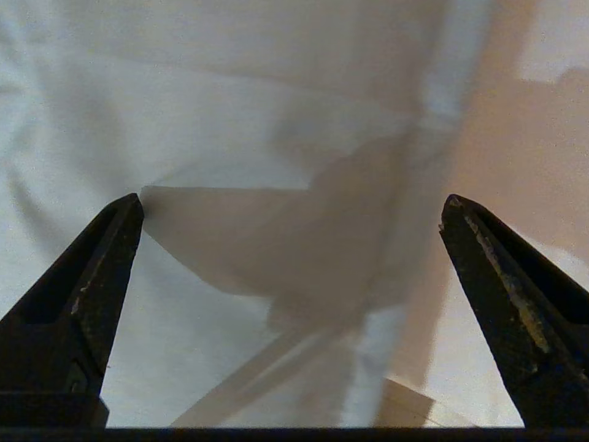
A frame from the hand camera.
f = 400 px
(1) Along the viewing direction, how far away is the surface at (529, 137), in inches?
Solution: 7.5 in
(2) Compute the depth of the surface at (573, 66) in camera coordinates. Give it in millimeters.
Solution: 183 mm
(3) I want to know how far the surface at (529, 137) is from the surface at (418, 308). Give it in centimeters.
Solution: 9.9 cm
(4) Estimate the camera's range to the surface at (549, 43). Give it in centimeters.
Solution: 18.7 cm
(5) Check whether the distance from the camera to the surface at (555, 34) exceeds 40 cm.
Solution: no
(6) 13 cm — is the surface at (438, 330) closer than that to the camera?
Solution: no
